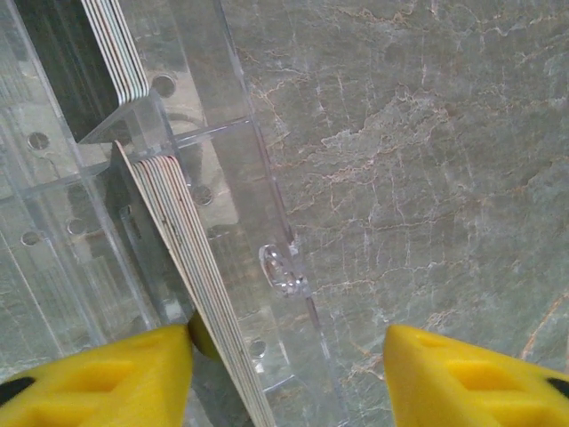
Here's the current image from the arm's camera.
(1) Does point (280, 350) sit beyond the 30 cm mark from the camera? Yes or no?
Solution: No
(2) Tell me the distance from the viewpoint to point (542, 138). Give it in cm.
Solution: 27.0 cm
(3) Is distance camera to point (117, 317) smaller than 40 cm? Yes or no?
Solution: Yes
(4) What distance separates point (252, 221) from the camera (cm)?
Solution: 19.5 cm
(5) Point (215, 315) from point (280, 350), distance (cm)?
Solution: 14.0 cm
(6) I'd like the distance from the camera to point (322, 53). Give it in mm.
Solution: 199 mm
